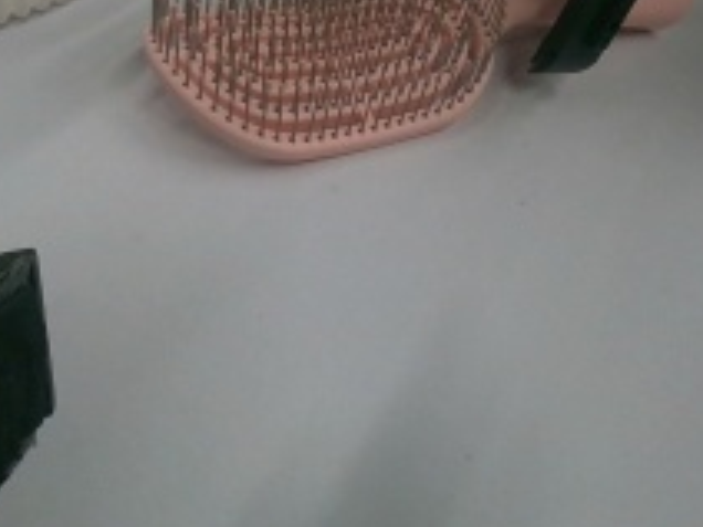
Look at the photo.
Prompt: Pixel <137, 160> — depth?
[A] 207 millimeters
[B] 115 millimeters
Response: [A]

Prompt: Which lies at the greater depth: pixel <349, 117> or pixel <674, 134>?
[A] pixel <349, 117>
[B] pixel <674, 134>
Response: [B]

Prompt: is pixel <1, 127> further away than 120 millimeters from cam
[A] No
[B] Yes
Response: [B]

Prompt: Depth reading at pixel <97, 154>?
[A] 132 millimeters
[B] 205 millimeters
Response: [B]

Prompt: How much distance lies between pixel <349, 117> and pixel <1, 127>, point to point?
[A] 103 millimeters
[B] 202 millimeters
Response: [A]

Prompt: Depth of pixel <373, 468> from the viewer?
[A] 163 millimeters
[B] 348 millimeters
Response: [A]

